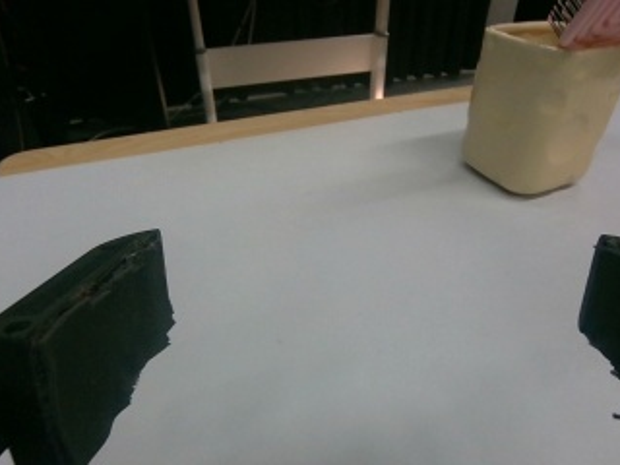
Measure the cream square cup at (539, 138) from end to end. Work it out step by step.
Actual size ≈ 10.2 cm
Opposite edges: (529, 191), (559, 47)
Apparent size = √((559 - 529)² + (191 - 47)²) = 147 px
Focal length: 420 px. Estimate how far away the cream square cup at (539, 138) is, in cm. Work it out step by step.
Distance from the camera = focal length × actual size / apparent size = 420 × 10.2 / 147 = 29.1 cm
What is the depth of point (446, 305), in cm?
23.7
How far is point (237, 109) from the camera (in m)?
2.08
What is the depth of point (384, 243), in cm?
28.1
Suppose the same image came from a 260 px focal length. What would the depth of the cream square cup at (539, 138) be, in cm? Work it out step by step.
Distance from the camera = focal length × actual size / apparent size = 260 × 10.2 / 147 = 18.0 cm
